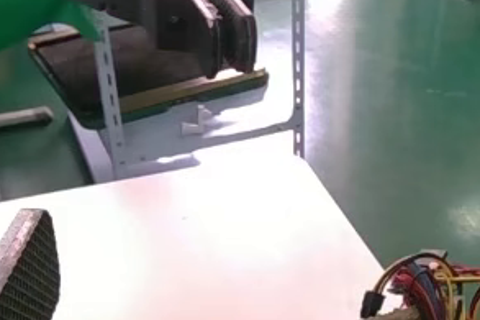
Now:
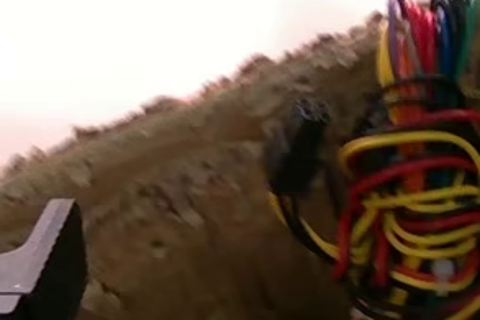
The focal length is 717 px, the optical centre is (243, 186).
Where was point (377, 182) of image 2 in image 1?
out of view
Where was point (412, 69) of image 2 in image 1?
out of view
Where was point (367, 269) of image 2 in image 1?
out of view
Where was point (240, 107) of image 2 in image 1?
out of view
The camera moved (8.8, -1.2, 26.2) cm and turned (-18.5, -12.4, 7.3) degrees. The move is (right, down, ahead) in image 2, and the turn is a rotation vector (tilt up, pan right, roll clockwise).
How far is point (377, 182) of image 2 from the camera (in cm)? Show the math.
Match in image 1: out of view, so can't triangulate
Estimated depth ~ 17.0 cm
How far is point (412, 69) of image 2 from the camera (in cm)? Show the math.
Match in image 1: out of view, so can't triangulate
Estimated depth ~ 16.1 cm
